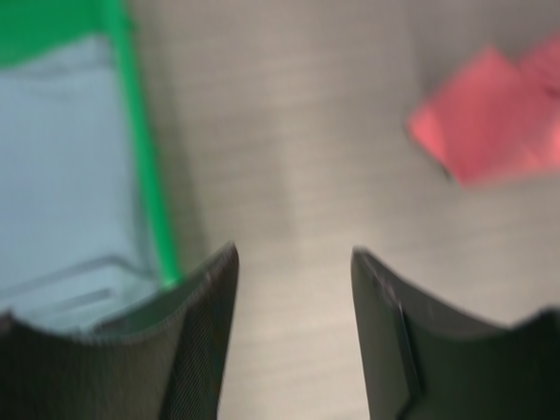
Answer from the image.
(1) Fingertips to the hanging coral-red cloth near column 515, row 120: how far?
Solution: The hanging coral-red cloth near column 515, row 120 sits 31.5 cm from the gripper's fingertips.
